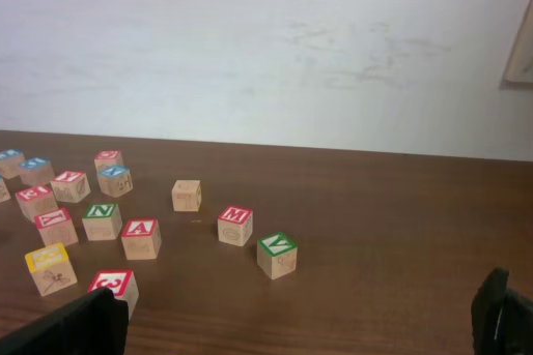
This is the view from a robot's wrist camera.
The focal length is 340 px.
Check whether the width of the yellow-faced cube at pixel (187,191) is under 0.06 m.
yes
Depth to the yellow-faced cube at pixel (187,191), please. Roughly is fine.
Maybe 17 in.
